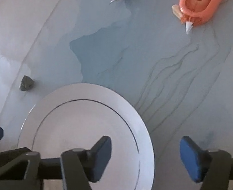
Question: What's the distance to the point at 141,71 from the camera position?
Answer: It's roughly 21.3 cm from the lens.

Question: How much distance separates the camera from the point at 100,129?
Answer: Depth: 20.2 cm.

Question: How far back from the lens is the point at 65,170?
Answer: About 8.0 cm.

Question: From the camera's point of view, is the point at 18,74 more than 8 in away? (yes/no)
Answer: Yes.

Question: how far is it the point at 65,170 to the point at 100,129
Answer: Around 12.3 cm.

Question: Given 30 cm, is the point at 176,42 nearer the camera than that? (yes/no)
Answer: Yes.

